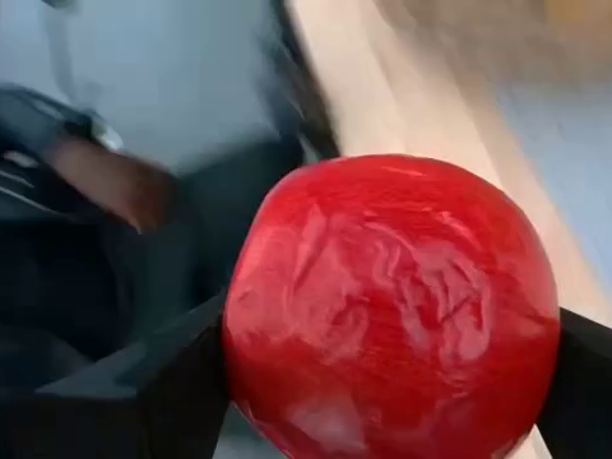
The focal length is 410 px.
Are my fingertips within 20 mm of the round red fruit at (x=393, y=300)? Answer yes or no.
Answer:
No
